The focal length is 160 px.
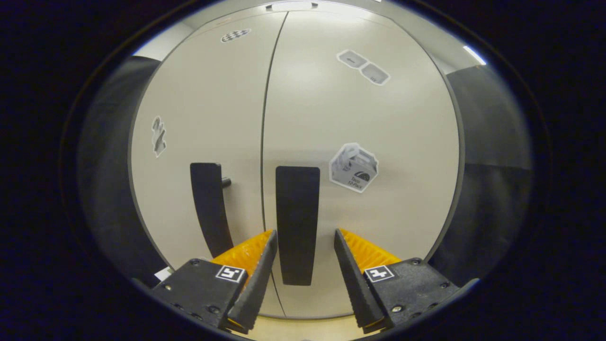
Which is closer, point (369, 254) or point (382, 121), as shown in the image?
point (369, 254)

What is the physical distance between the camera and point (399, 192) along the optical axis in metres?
0.148

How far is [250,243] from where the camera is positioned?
0.364ft

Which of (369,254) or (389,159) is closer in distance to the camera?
(369,254)

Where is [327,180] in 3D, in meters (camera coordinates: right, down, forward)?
(0.023, 0.007, 0.145)

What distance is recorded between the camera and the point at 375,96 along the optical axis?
129mm

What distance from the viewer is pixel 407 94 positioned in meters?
0.127

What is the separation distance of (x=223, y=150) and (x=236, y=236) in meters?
0.117

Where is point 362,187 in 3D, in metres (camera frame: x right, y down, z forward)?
(0.060, 0.015, 0.147)

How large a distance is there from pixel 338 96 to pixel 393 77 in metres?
0.087

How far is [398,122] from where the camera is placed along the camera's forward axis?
5.27 inches

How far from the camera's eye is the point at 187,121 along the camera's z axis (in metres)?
0.134

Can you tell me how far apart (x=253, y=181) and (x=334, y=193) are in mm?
83

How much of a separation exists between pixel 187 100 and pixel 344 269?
26.3 cm

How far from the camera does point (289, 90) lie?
0.423ft

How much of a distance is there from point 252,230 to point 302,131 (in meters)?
0.134

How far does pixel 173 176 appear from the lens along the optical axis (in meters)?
0.145

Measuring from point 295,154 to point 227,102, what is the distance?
99mm

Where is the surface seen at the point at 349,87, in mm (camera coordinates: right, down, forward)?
(47, -102, 128)

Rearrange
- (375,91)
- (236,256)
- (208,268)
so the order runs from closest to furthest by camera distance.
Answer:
(208,268) → (236,256) → (375,91)

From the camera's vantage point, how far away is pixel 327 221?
15.4 cm

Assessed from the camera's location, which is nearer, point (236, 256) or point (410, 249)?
point (236, 256)

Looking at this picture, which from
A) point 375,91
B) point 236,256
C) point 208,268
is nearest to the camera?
point 208,268
